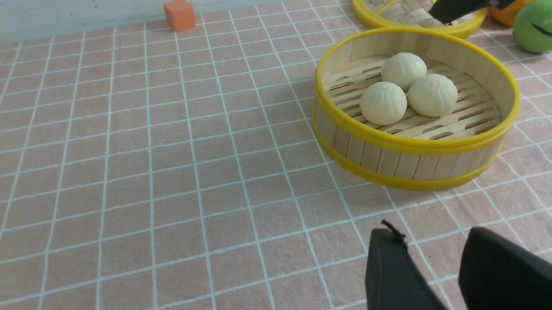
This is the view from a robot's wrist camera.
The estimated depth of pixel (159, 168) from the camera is 429mm.
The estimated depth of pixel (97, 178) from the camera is 419mm.
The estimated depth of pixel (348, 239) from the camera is 369mm.
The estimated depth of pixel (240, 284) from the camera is 340mm.
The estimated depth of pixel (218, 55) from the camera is 574mm.
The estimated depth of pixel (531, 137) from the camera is 478mm.
